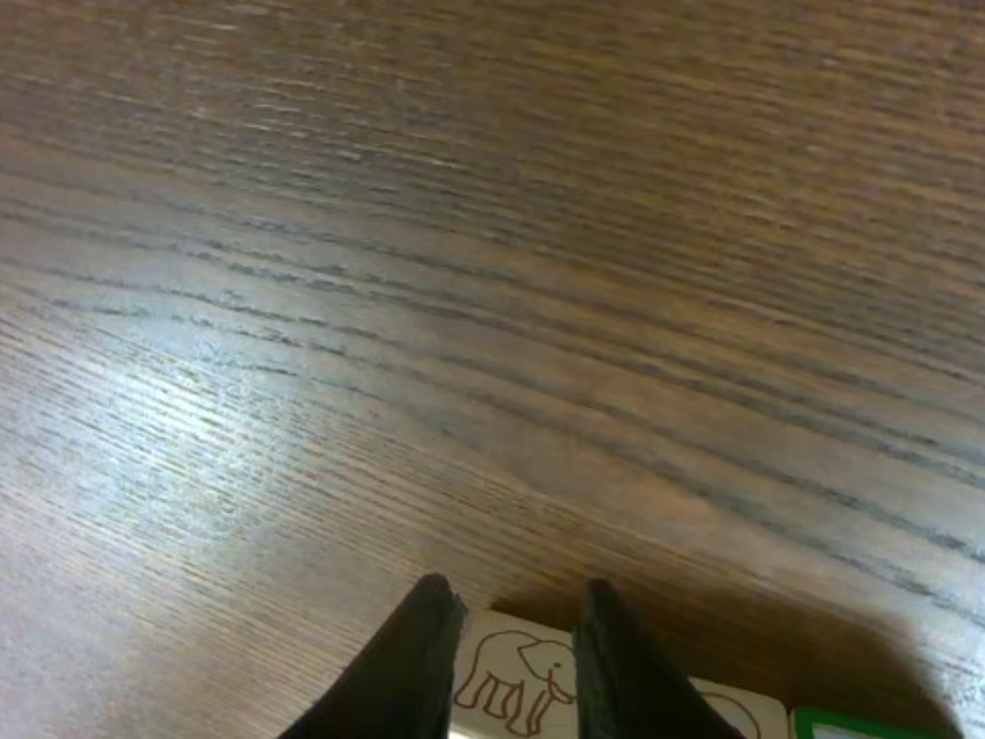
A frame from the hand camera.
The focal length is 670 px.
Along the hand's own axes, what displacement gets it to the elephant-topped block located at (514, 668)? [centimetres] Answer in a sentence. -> The displacement from the fingertips to the elephant-topped block located at (514, 668) in the end-effector frame is 0.1 cm to the right, 2.9 cm down and 1.6 cm forward.
